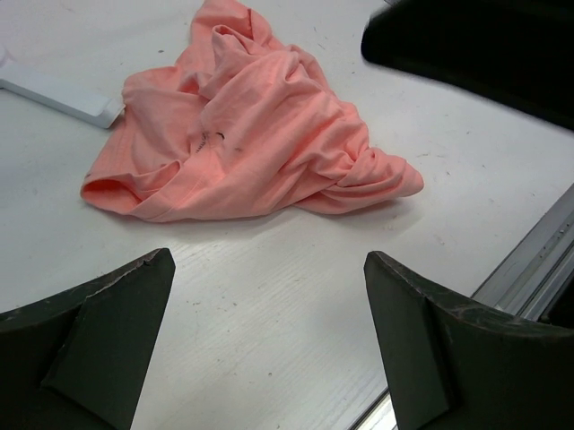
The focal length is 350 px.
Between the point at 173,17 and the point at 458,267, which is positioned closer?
the point at 458,267

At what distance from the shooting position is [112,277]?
4.30 inches

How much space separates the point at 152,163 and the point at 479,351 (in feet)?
1.135

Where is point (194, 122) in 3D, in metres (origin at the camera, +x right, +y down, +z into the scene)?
(-0.085, -0.094, 0.345)

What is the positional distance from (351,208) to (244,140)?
0.411ft

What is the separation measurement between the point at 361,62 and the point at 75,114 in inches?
15.24

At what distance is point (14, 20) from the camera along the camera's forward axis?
0.485m

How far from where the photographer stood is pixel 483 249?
368mm

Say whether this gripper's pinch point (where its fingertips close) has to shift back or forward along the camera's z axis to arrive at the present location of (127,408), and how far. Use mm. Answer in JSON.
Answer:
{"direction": "back", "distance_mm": 39}

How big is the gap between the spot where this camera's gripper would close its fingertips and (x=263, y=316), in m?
0.176

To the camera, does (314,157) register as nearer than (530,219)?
Yes

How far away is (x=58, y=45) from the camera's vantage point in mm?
468

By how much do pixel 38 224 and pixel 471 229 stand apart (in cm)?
44.2

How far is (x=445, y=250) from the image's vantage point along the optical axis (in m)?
0.363

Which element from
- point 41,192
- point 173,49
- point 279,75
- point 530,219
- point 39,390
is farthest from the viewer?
point 173,49

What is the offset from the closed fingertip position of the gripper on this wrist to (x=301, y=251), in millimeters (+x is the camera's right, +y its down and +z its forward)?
(26, 16, 197)

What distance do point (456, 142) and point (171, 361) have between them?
0.411m

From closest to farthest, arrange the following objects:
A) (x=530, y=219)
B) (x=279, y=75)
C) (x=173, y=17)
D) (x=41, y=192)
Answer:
1. (x=279, y=75)
2. (x=41, y=192)
3. (x=530, y=219)
4. (x=173, y=17)

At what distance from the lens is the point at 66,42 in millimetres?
472

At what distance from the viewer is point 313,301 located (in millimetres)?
322

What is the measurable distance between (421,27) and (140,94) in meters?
0.343

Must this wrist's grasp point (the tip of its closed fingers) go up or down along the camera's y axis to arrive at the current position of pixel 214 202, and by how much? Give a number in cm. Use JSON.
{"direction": "up", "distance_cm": 3.2}

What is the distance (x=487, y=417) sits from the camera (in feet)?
0.220

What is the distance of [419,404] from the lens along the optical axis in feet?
0.304

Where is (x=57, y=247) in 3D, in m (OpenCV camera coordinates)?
(-0.207, 0.027, 0.325)

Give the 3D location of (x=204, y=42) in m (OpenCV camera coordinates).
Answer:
(-0.103, -0.237, 0.472)

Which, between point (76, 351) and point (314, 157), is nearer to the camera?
point (76, 351)
